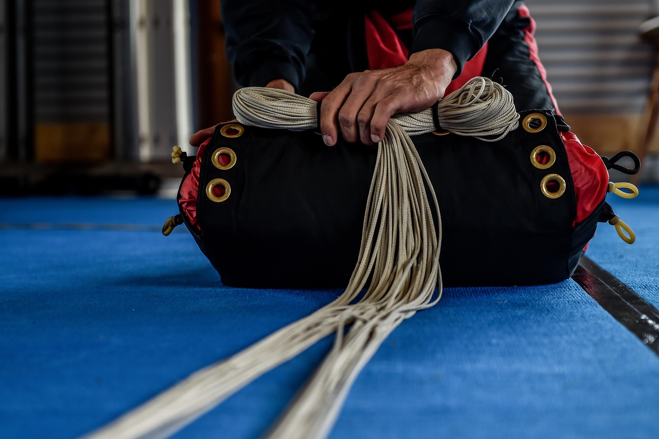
Please report the distance between the lens and the black deployment bag. Give it in centimeters. Leave out the unit.
Answer:
103.8
Report the depth value at the surface at (436, 243). Give it in centimeters. Leave out the unit.
Answer:
102.0
Tell me how far into the scene the surface at (317, 271) sits, measured from the camera. Give it in centimeters. Leave out the unit.
Answer:
106.8
